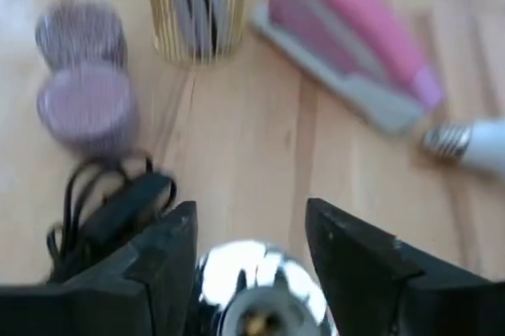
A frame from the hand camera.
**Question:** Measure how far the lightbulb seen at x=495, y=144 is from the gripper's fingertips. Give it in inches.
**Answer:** 8.5 inches

